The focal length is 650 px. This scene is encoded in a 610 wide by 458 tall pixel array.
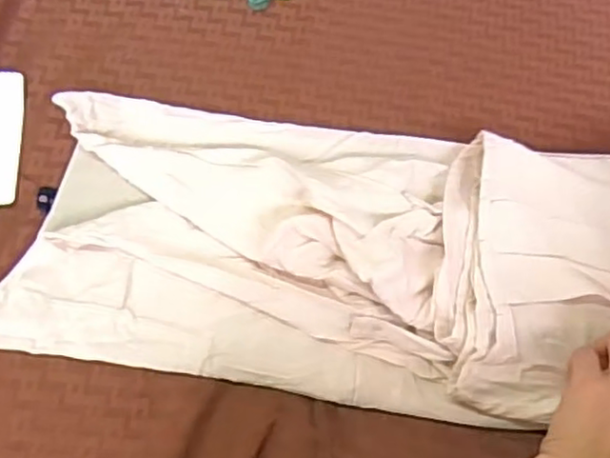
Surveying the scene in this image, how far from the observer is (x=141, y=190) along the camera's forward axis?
498mm

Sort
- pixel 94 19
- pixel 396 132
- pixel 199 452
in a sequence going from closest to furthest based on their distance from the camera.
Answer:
1. pixel 199 452
2. pixel 396 132
3. pixel 94 19

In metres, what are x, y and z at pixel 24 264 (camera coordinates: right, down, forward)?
(-0.201, 0.025, 0.474)

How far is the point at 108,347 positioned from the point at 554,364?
30.1 cm

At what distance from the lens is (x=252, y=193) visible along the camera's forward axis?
47.9cm

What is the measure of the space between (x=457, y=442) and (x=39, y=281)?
31.4 centimetres

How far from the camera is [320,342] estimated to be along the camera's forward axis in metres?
0.446

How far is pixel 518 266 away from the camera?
1.452 feet

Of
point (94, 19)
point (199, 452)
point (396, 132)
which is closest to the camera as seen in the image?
point (199, 452)

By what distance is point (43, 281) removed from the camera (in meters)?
0.472

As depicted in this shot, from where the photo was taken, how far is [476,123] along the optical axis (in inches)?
21.06

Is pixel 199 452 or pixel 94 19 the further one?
pixel 94 19

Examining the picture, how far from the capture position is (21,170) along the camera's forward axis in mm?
519

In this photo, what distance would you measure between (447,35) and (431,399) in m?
0.321

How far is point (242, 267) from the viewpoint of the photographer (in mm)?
462

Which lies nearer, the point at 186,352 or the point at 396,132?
the point at 186,352

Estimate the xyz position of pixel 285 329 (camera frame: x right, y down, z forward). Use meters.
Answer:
(-0.013, 0.070, 0.448)

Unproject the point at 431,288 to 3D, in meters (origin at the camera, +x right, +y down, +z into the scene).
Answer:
(0.087, 0.041, 0.441)

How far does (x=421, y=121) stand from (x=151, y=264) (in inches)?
9.64

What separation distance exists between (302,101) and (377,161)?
0.324ft

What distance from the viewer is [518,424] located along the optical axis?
416 millimetres

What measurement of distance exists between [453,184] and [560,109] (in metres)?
0.141
